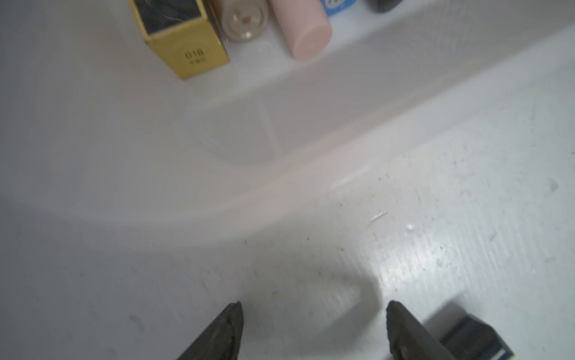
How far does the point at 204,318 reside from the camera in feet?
0.331

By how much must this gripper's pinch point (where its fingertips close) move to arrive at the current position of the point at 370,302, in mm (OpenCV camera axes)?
(34, 3, 11)

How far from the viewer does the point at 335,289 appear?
0.105 m

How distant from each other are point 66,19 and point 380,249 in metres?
0.176

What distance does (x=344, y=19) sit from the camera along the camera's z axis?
98mm

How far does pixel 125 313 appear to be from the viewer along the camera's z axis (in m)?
0.098

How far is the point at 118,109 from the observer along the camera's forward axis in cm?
9.3

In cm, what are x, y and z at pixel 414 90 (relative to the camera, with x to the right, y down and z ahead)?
(5.5, -4.9, 10.1)

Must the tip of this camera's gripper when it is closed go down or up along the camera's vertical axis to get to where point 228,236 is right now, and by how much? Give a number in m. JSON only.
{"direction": "up", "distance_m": 0.030}

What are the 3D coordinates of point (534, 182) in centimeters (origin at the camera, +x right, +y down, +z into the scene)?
(12.5, -0.6, 10.9)

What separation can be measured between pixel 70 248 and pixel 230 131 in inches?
3.62

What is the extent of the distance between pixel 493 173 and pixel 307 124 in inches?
4.00

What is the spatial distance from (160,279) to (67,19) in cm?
11.7

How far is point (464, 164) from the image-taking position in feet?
0.349

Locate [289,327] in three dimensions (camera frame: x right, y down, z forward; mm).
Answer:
(-8, 64, 103)

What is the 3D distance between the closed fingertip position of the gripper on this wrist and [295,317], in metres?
0.013

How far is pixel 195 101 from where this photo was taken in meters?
0.095

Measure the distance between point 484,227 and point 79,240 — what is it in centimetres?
20.5

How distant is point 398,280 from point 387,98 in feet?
0.288

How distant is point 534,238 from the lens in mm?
110

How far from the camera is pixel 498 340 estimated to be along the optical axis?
0.094 metres

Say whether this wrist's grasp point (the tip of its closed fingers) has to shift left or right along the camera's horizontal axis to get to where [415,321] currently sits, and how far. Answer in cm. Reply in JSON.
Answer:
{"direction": "right", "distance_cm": 4.2}
